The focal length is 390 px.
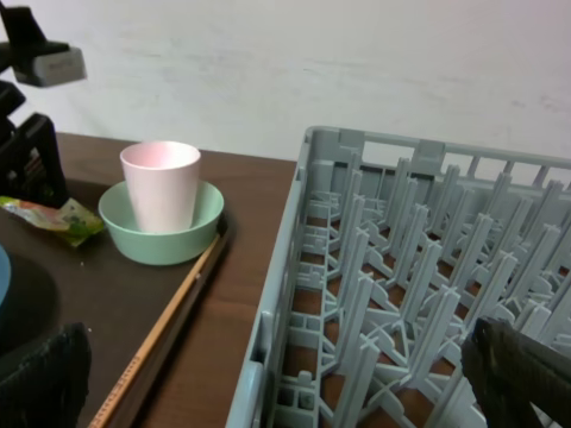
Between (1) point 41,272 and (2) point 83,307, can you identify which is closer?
(2) point 83,307

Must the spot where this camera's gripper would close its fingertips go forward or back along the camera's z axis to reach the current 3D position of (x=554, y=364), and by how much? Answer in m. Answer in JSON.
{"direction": "back", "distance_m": 0.025}

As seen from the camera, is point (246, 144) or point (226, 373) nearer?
point (226, 373)

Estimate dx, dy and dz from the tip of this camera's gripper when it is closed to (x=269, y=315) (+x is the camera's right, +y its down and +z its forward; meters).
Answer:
(-0.004, 0.016, 0.099)

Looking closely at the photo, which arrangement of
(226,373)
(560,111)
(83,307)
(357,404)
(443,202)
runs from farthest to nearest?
1. (560,111)
2. (443,202)
3. (83,307)
4. (226,373)
5. (357,404)

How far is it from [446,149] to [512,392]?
415mm

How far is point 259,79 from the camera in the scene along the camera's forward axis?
55.7 cm

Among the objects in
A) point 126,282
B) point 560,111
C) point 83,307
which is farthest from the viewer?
point 560,111

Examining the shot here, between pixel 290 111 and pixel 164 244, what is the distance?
0.32 meters

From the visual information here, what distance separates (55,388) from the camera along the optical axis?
0.272ft

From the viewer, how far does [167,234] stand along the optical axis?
341mm

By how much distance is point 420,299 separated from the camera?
306mm

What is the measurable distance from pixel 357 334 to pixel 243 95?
412 millimetres

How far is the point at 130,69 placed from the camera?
566 millimetres

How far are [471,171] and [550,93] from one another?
18.8 cm

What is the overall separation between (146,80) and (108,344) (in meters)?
0.43

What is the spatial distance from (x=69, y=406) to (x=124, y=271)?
27.4cm

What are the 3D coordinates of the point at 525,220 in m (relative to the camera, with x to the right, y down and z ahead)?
(0.250, 0.007, 0.410)

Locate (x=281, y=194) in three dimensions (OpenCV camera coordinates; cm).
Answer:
(-0.6, -2.6, 51.3)

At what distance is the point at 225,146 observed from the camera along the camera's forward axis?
61.3cm

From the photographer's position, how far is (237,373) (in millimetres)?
272

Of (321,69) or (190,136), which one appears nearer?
(321,69)

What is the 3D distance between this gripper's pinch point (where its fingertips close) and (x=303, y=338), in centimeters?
20.5

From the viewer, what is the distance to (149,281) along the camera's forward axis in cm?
33.7

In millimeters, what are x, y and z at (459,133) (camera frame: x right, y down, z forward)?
(253, -117, 569)

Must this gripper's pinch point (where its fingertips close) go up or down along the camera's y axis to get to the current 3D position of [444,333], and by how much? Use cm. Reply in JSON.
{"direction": "down", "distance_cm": 4.1}

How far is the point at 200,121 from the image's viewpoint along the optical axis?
59.6 cm
